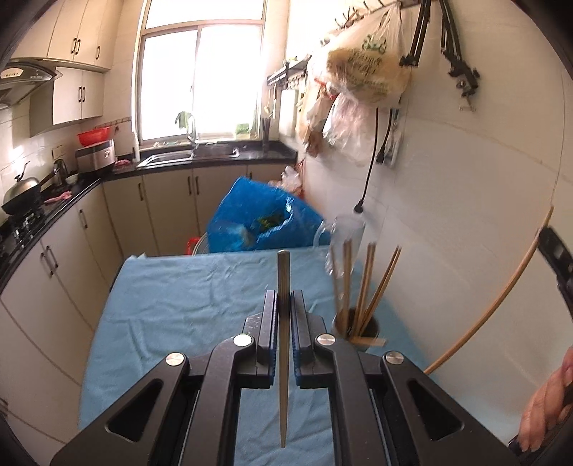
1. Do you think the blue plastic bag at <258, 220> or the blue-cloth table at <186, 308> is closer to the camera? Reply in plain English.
The blue-cloth table is closer to the camera.
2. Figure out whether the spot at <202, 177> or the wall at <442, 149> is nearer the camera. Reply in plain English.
The wall at <442, 149>.
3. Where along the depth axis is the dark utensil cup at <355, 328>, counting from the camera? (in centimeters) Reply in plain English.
35.0 cm from the camera.
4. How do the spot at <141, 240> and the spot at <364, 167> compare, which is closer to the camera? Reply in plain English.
The spot at <364, 167> is closer to the camera.
